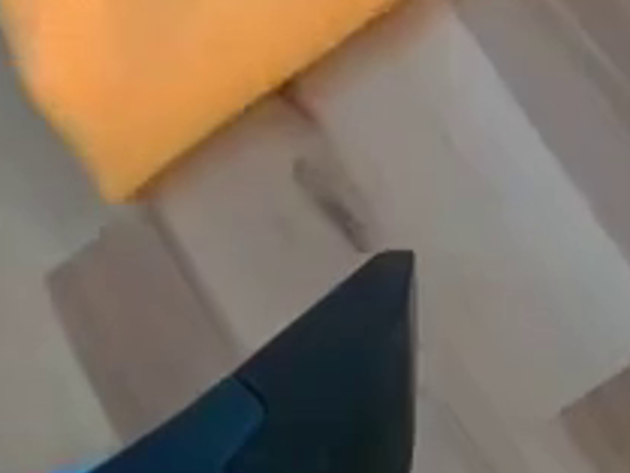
Q1. Could you estimate how far pixel (58, 344) is from the camera (cm)? Just the number.
A1. 27.5

Q2. I'd like the distance from the camera to pixel (67, 131). Answer in cm. Just the number.
A2. 26.2

Q3. How far away does pixel (474, 353) sit from the point where this was shot (cm)? Just the number.
A3. 23.0

Q4. Between pixel (40, 119) and pixel (351, 182), which is further from where the shot was taken?
A4. pixel (40, 119)

Q5. Find the depth of pixel (116, 155). Answer in cm. Just the number.
A5. 25.8

Q6. What's the z-distance of pixel (25, 49) from the camera (cm)? Just the number.
A6. 26.6

